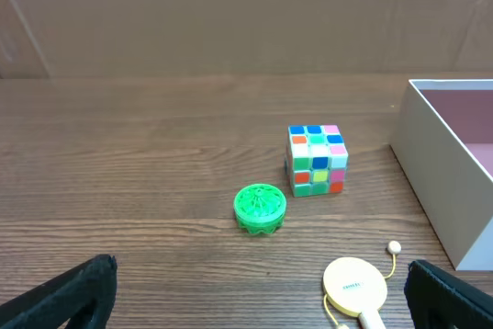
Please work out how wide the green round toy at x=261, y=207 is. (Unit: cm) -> 5.1 centimetres
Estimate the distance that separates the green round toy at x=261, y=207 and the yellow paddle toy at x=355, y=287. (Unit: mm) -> 109 millimetres
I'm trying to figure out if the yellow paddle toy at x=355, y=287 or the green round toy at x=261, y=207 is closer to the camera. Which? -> The yellow paddle toy
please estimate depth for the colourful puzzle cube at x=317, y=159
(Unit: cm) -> 30.0 centimetres
